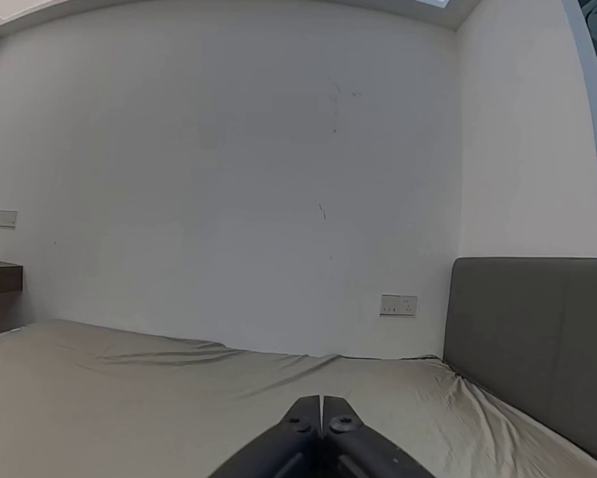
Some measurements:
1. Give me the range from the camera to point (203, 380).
0.97 m.
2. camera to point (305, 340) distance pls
1.40 m.
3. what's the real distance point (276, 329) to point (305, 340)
0.14 m.
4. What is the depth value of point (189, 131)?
1.44 m.
